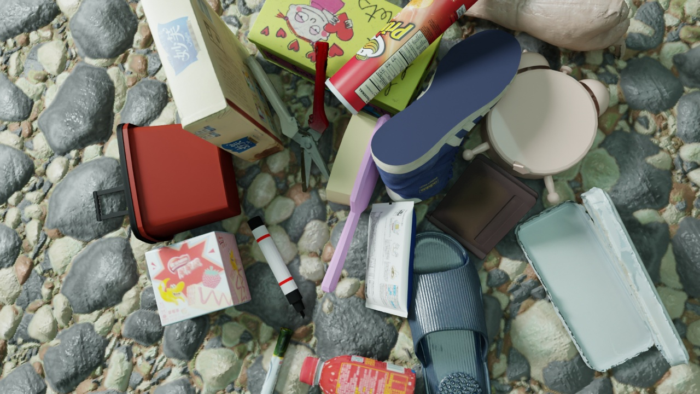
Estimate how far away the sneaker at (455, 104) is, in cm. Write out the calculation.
Edge pixels: (517, 40), (385, 186)
True size across the view: about 24.1 cm
Size in pixels = sqrt((517 - 385)^2 + (186 - 40)^2) = 197 px
Focal length: about 500 px
Depth = focal length * true size / size in pixels = 500 * 24.1 / 197 = 61.2 cm
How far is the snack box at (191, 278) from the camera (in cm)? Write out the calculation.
Edge pixels: (152, 286), (242, 262)
True size across the view: about 11.8 cm
Size in pixels = sqrt((242 - 152)^2 + (286 - 262)^2) = 93 px
Depth = focal length * true size / size in pixels = 500 * 11.8 / 93 = 63.4 cm
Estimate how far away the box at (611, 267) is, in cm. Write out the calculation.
Edge pixels: (588, 191), (676, 365)
True size across the view: about 22.4 cm
Size in pixels = sqrt((676 - 588)^2 + (365 - 191)^2) = 195 px
Depth = focal length * true size / size in pixels = 500 * 22.4 / 195 = 57.4 cm
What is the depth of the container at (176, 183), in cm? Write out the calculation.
Edge pixels: (93, 192), (238, 192)
True size across the view: about 18.4 cm
Size in pixels = 238 - 93 = 145 px
Depth = focal length * true size / size in pixels = 500 * 18.4 / 145 = 63.4 cm
